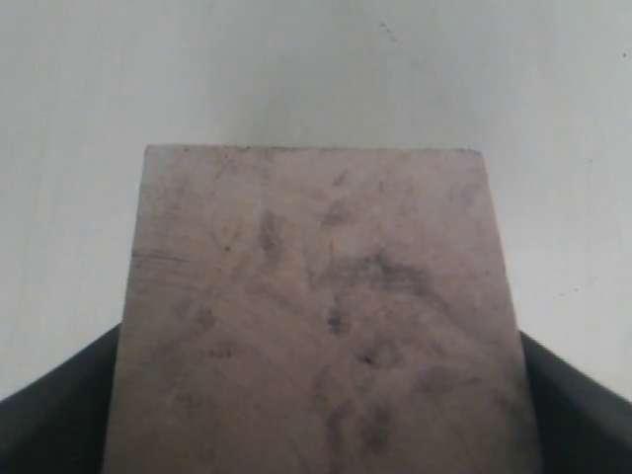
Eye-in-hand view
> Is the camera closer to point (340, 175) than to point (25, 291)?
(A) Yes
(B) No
A
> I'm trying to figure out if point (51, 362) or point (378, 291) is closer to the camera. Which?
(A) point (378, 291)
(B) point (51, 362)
A
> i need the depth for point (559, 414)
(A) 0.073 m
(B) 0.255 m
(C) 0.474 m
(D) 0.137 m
A
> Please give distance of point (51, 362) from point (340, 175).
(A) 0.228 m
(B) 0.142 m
B
